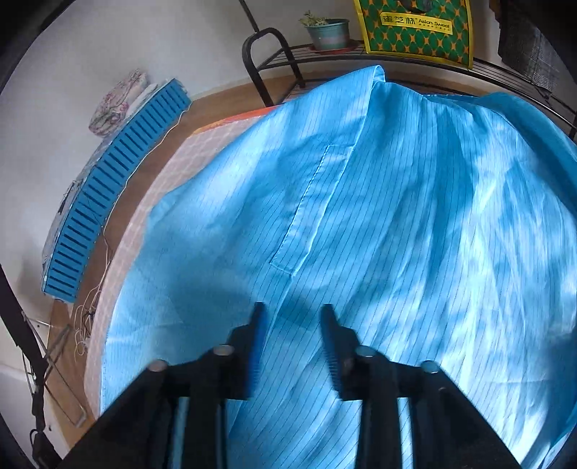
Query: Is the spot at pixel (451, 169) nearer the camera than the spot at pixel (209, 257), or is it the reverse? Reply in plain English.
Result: Between the spot at pixel (451, 169) and the spot at pixel (209, 257), the one closer to the camera is the spot at pixel (451, 169).
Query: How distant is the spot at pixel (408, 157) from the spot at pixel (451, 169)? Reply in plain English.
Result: The spot at pixel (408, 157) lies at a distance from the spot at pixel (451, 169) of about 3.7 centimetres.
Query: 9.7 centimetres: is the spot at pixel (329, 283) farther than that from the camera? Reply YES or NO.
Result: YES.
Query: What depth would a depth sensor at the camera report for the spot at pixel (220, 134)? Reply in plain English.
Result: The spot at pixel (220, 134) has a depth from the camera of 29.9 centimetres.
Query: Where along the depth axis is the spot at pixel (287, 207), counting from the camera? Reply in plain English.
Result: The depth at the spot at pixel (287, 207) is 17.5 centimetres.
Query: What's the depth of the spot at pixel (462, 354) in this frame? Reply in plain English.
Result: The depth at the spot at pixel (462, 354) is 9.1 centimetres.
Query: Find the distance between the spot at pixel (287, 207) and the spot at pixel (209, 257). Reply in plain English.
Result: The spot at pixel (287, 207) and the spot at pixel (209, 257) are 8.1 centimetres apart.
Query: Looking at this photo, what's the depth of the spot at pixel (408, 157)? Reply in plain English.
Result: The spot at pixel (408, 157) has a depth from the camera of 15.1 centimetres.
